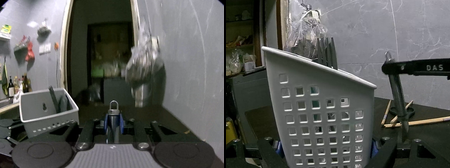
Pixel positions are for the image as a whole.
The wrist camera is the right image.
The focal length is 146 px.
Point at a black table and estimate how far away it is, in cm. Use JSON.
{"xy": [444, 139], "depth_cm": 22.3}
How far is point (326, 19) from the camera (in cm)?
72.1
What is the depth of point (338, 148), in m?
0.100
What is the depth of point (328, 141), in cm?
9.9
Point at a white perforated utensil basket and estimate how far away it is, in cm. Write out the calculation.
Pixel: (321, 118)
Edge pixels: (273, 109), (373, 108)
Apparent size = √((373 - 273)² + (109 - 108)²) = 100 px
Real size ≈ 6.7 cm
Depth = focal length × real size / apparent size = 146 × 6.7 / 100 = 9.8 cm
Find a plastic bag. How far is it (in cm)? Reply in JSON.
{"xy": [306, 35], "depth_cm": 60.7}
